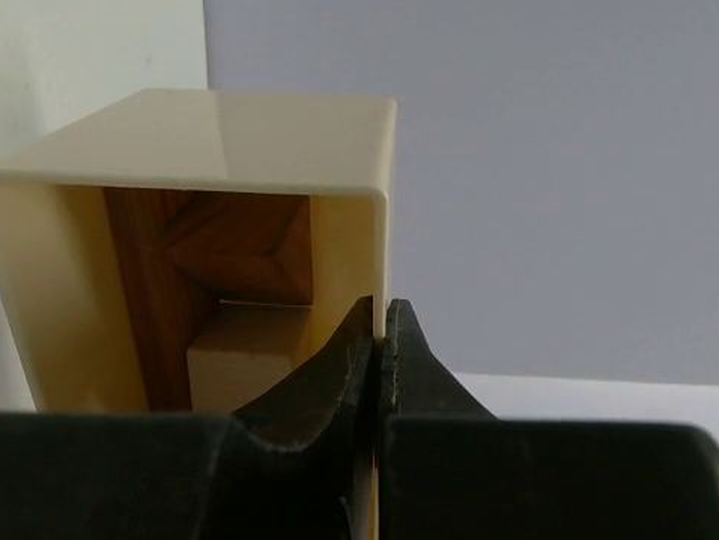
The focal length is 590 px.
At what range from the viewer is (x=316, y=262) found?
18.6 cm

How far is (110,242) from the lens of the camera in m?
0.16

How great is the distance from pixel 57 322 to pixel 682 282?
69.2cm

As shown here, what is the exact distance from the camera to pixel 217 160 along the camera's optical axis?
0.12 metres

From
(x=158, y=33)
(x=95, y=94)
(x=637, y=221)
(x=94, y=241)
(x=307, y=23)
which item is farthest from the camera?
(x=637, y=221)

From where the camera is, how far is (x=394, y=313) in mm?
129

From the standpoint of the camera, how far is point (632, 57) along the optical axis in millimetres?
473

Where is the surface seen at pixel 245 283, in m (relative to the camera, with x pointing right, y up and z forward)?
(-0.034, -0.004, 0.185)

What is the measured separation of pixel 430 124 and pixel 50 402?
45.1cm

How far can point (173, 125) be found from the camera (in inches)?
5.67

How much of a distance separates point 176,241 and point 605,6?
417 millimetres

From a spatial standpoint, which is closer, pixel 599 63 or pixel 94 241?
pixel 94 241

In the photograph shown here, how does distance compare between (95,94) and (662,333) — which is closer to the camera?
(95,94)

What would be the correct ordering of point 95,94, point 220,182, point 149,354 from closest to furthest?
1. point 220,182
2. point 149,354
3. point 95,94

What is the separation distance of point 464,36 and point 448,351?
1.505 feet

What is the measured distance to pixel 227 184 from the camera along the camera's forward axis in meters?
0.11

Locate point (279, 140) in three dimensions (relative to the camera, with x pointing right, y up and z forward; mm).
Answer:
(-18, 29, 132)

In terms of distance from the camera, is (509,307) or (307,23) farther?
(509,307)

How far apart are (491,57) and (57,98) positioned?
359 mm

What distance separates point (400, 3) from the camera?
0.45 m

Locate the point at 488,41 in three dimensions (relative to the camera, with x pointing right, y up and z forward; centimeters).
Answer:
(10.6, 18.9, 47.2)

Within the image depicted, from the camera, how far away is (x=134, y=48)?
309 millimetres

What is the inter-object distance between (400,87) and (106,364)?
408mm
